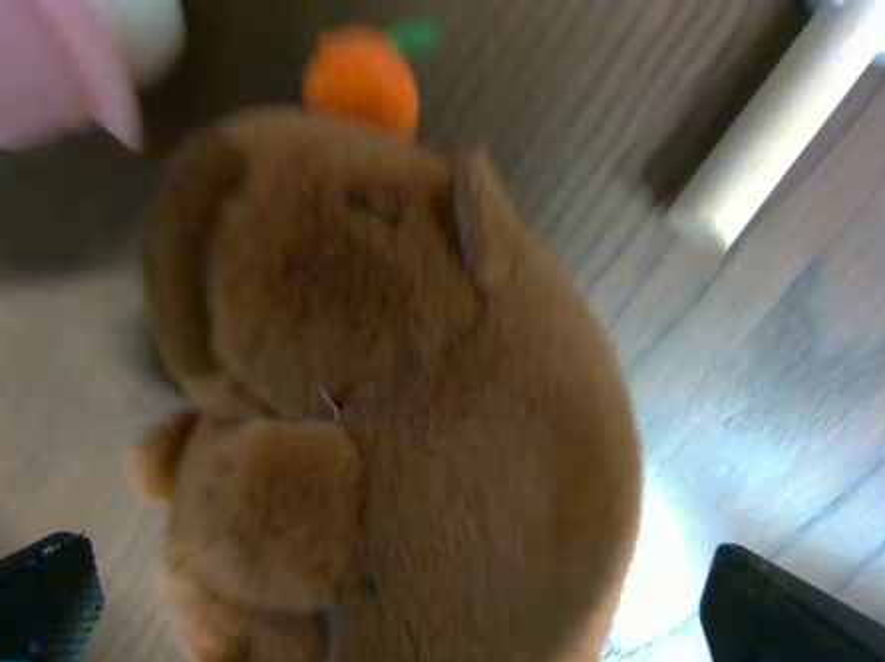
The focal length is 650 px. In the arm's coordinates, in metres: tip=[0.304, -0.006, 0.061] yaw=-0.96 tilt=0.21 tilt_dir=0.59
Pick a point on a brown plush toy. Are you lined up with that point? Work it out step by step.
Brown plush toy: at (394, 470)
Spot straight below the gripper: (390, 592)
Gap right in the image ~ 0.001 m
Gap up in the image ~ 0.020 m
Image right, in the arm's axes = (cos(yaw), sin(yaw)) = (cos(-0.96), sin(-0.96)) = (0.574, -0.819)
Image up, in the arm's axes = (-sin(yaw), cos(yaw)) = (0.819, 0.574)
Move = gap right * image right + gap up * image up = 0.001 * (0.574, -0.819) + 0.020 * (0.819, 0.574) = (0.017, 0.011) m
Goal = tip + move = (0.304, -0.006) + (0.017, 0.011) = (0.321, 0.005) m
Length of the move = sqrt(0.017**2 + 0.011**2) = 0.02025 m
Lined up (within 0.02 m)? 0.02025 >= 0.02, so no
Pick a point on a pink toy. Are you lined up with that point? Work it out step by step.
Pink toy: at (28, 68)
Spot straight below the gripper: (390, 592)
Gap right in the image ~ -0.060 m
Gap up in the image ~ 0.077 m
Image right, in the arm's axes = (cos(yaw), sin(yaw)) = (cos(-0.96), sin(-0.96)) = (0.574, -0.819)
Image up, in the arm's axes = (-sin(yaw), cos(yaw)) = (0.819, 0.574)
Move = gap right * image right + gap up * image up = -0.060 * (0.574, -0.819) + 0.077 * (0.819, 0.574) = (0.029, 0.093) m
Goal = tip + move = (0.304, -0.006) + (0.029, 0.093) = (0.333, 0.087) m
Length of the move = sqrt(0.029**2 + 0.093**2) = 0.097 m
Lined up (within 0.02 m)? 0.097 >= 0.02, so no
